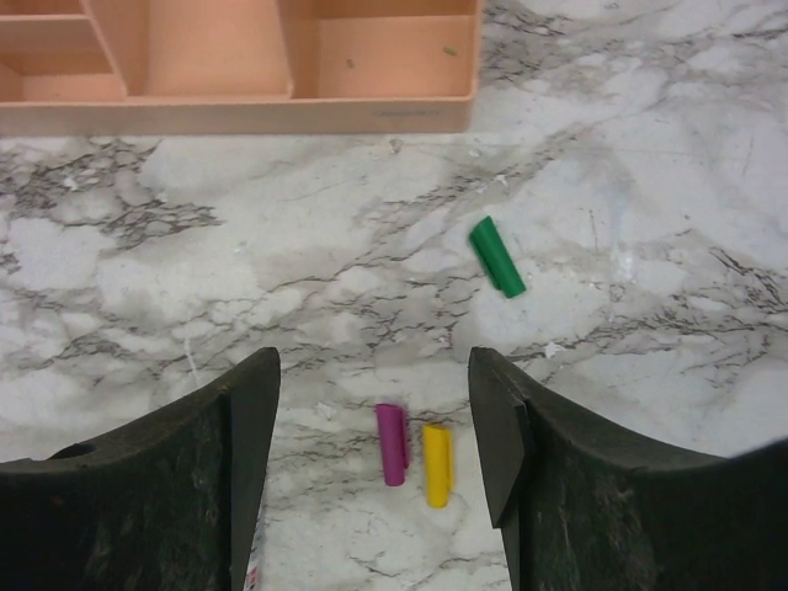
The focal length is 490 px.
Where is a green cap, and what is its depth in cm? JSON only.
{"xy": [485, 239], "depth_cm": 24.1}
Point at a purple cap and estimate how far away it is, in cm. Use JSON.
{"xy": [392, 421], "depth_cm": 24.6}
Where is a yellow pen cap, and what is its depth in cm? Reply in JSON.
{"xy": [438, 462], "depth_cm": 24.5}
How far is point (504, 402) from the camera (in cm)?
10.3
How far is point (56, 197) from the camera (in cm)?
27.2
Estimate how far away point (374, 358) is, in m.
0.256
